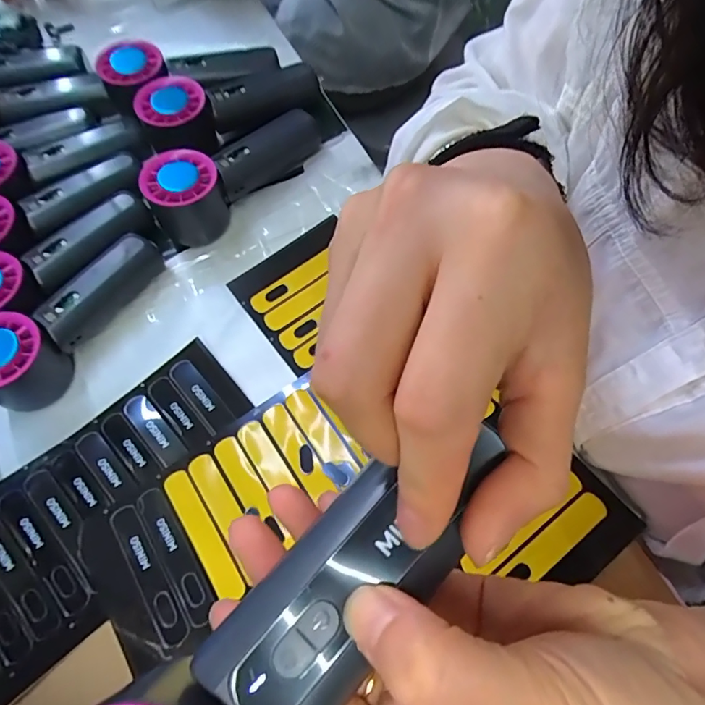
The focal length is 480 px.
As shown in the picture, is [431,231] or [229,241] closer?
[431,231]

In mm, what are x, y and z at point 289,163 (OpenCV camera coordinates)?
(-54, -162, 410)

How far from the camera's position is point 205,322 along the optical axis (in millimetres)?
378

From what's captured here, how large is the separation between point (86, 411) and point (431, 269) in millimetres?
351

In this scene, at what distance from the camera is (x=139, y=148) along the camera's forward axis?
42.6 cm

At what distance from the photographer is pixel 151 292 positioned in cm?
37.9

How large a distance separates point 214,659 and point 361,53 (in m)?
0.795

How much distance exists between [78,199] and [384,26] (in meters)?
0.547

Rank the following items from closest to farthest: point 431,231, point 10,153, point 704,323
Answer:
1. point 431,231
2. point 704,323
3. point 10,153

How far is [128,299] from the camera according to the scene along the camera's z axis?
37.3 cm

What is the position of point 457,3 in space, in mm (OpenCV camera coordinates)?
(142, -470, 645)

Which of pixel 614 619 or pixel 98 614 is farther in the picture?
pixel 98 614

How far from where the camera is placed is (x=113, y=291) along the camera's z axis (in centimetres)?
36.4

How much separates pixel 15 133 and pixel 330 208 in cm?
28.3

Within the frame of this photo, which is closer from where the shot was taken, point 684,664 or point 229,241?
point 684,664

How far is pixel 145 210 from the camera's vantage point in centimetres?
39.4

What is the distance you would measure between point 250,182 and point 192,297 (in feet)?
0.359

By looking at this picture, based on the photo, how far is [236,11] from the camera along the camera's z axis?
0.549 m

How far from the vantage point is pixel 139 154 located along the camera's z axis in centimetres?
42.9

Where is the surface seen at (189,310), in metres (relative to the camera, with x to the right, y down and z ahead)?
(-0.130, -0.033, 0.381)

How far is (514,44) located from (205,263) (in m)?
0.265

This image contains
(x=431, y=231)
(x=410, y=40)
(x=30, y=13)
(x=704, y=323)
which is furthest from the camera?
(x=410, y=40)

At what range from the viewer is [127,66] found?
0.418 m
